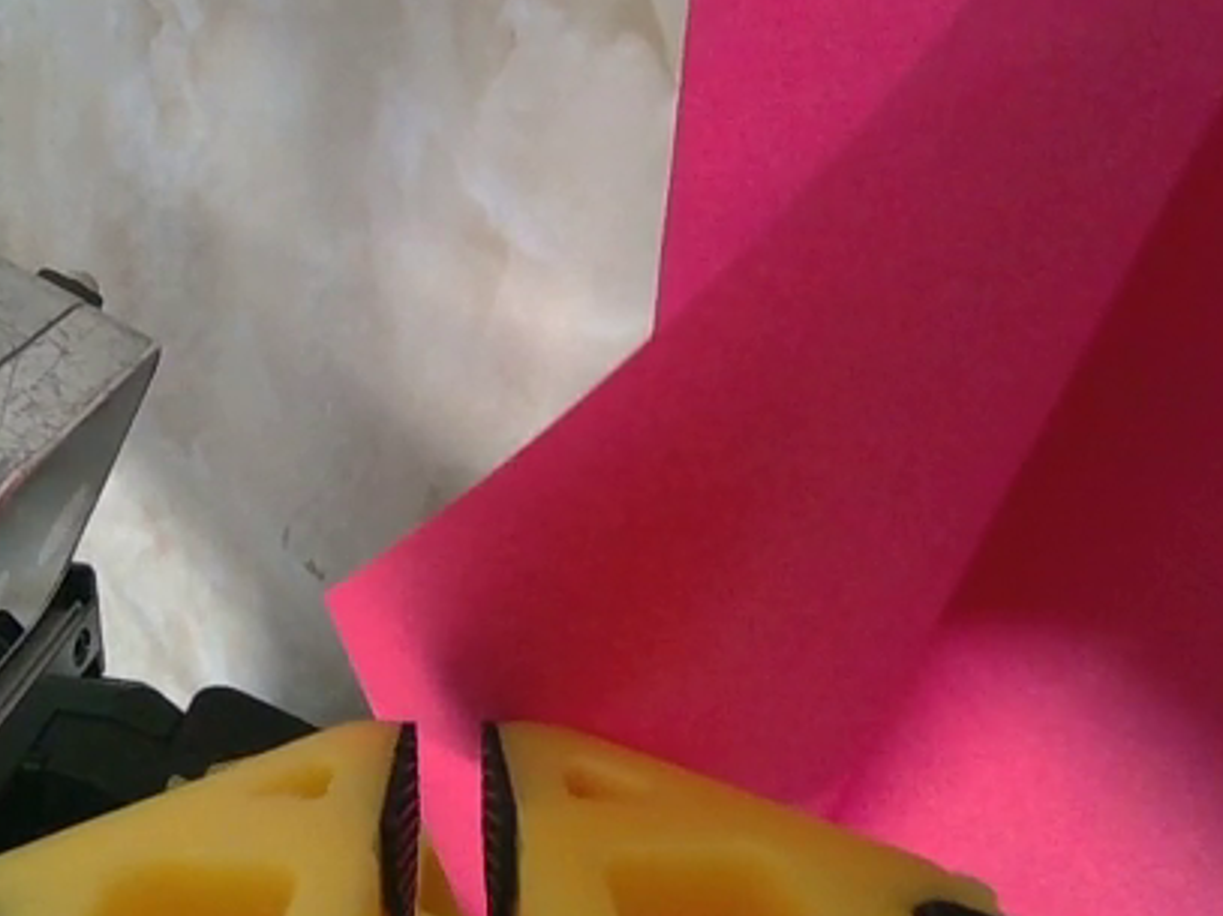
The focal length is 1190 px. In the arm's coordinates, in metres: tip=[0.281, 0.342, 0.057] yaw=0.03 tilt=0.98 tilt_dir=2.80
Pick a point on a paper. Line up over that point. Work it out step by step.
Paper: at (668, 530)
Going straight down, the gripper lands at: (462, 773)
Error right in the image ≈ 0.015 m
Error up in the image ≈ 0.023 m
Image right, in the arm's axes = (cos(yaw), sin(yaw)) = (cos(0.03), sin(0.03)) = (1.000, 0.030)
Image up, in the arm's axes = (-sin(yaw), cos(yaw)) = (-0.030, 1.000)
Move = error right × image right + error up × image up = 0.015 × (1.000, 0.030) + 0.023 × (-0.030, 1.000) = (0.014, 0.023) m
Target = tip + move = (0.281, 0.342) + (0.014, 0.023) = (0.295, 0.365) m
Length of the move = √(0.014² + 0.023²) = 0.027 m
Lined up before moving (within 0.02 m)? 0.027 ≥ 0.02, so no
